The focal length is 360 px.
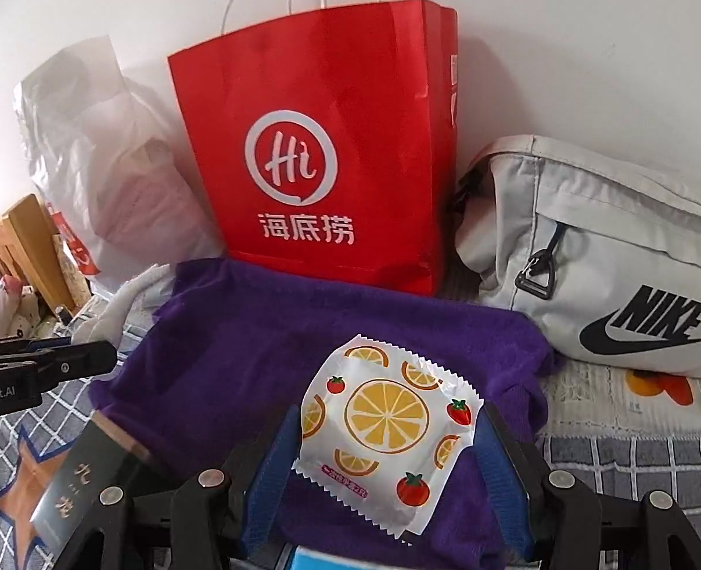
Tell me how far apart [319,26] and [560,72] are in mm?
223

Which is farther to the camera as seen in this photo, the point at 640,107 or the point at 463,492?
the point at 640,107

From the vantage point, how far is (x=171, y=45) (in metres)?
0.342

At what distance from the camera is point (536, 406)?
21.3cm

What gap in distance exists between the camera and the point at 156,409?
0.278 metres

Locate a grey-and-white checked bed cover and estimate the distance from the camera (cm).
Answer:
(670, 480), 16.1 cm

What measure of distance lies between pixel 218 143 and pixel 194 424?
242mm

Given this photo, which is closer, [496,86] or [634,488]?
[634,488]

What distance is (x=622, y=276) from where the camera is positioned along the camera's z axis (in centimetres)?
21.0

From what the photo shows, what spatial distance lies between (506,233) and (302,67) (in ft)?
0.662

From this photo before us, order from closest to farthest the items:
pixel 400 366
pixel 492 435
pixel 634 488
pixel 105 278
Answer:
pixel 492 435
pixel 400 366
pixel 634 488
pixel 105 278

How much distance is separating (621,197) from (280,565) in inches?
13.67

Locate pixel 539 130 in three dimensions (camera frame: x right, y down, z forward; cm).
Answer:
(18.1, -15.8, 29.4)

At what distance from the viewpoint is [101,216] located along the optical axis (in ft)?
0.947

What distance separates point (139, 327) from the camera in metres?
0.375

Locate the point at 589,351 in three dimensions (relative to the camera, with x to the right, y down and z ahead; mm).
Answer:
(200, 53, 249)

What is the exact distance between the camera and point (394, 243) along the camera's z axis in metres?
0.291

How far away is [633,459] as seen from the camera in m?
0.185

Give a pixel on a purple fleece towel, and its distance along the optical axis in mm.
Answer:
(263, 340), 329 mm
